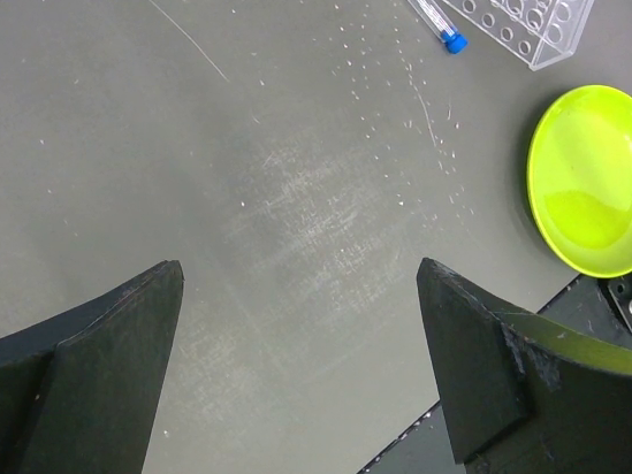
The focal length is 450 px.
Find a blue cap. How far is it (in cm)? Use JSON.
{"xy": [456, 41], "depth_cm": 32.1}
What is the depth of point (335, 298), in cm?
29.6
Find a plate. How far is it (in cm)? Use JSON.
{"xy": [592, 162], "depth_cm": 36.3}
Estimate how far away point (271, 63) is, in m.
0.29
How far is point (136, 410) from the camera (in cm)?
10.8
